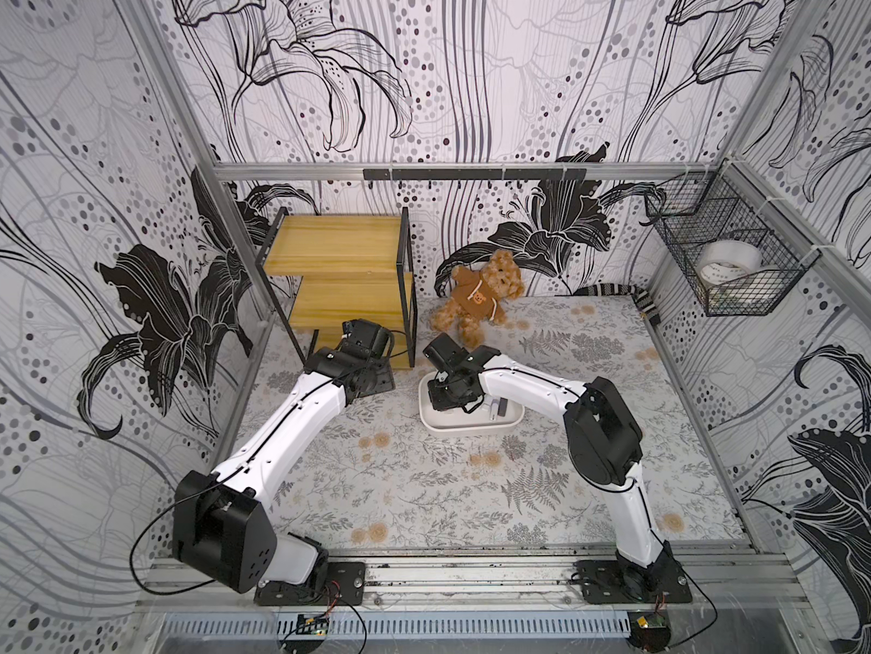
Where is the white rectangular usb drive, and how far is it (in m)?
(499, 476), 0.885 m
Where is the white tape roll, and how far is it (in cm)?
(723, 259), 72.9 cm
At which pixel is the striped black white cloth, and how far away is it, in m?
(643, 299), 1.231 m
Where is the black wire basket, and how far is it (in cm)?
(719, 225), 91.7 cm
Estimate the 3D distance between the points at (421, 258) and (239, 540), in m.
0.887
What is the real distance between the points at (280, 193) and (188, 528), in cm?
82.0
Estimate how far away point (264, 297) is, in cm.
123.6
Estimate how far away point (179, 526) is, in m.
0.428
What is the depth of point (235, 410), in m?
1.055
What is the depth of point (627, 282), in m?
1.232
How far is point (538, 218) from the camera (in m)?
1.076
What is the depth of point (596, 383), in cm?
57.0
